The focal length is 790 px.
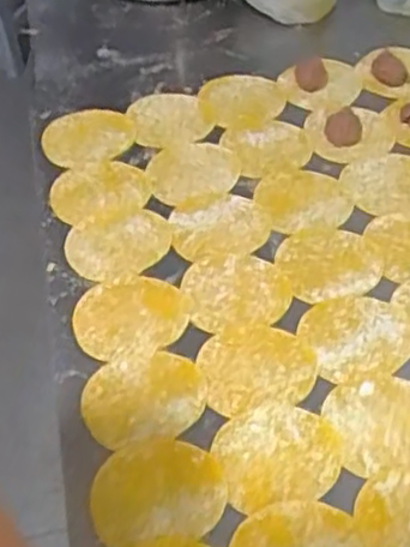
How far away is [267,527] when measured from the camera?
1.696 feet

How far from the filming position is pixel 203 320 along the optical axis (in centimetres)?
62.5

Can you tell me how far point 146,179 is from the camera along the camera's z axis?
0.724 m

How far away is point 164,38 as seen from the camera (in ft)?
2.918

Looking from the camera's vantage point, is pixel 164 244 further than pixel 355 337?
Yes

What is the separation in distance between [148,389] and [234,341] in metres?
0.075

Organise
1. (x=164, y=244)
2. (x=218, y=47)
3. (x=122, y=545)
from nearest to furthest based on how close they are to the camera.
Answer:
(x=122, y=545) → (x=164, y=244) → (x=218, y=47)

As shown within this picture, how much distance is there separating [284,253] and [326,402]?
147mm

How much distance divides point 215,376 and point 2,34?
1756 mm

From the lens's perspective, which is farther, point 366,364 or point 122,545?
point 366,364

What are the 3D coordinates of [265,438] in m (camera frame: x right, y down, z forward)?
(0.042, 0.114, 0.552)

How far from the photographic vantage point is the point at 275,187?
0.713m

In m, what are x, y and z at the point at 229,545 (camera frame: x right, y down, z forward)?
(0.016, 0.172, 0.513)

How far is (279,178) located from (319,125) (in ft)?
0.281

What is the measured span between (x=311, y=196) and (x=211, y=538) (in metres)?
0.319

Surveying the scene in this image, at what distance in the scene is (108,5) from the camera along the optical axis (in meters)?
0.920

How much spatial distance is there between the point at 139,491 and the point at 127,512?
0.057 feet

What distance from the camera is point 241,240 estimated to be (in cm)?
67.4

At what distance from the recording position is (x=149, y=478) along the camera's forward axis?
0.545 metres

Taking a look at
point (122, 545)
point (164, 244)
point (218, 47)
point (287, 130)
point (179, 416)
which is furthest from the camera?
point (218, 47)

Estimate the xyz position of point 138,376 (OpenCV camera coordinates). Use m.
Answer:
(-0.048, 0.075, 0.593)

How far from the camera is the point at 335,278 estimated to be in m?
0.641

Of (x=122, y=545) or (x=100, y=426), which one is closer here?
(x=122, y=545)
